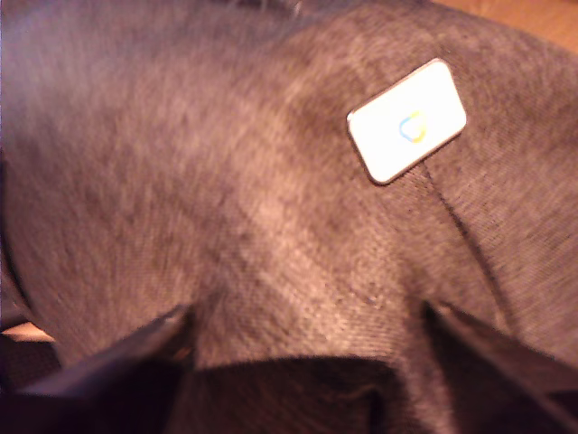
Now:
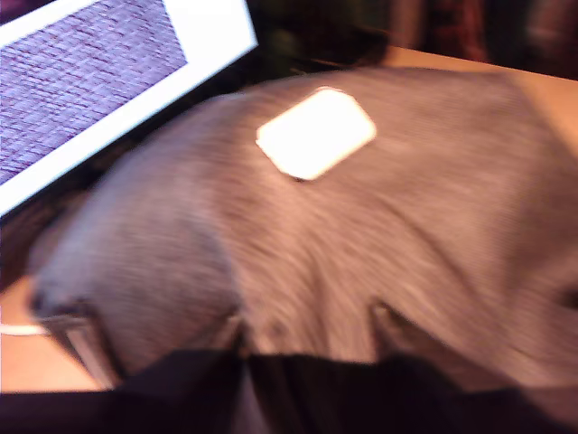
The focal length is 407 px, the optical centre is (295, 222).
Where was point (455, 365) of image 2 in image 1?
on the gripper
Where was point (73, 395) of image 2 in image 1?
on the gripper
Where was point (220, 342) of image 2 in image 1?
on the gripper
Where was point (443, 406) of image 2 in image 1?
on the gripper
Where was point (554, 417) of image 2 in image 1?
on the gripper
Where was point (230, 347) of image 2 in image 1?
on the gripper
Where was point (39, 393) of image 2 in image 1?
on the gripper
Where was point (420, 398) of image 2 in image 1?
on the gripper
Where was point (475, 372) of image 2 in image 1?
on the gripper
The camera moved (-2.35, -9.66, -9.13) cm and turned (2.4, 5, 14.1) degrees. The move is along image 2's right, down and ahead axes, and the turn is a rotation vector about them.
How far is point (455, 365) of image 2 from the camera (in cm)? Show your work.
In image 1: it moves with the camera, so can't triangulate
Depth ~ 8.7 cm
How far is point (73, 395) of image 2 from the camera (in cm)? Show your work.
In image 1: it moves with the camera, so can't triangulate
Depth ~ 5.9 cm
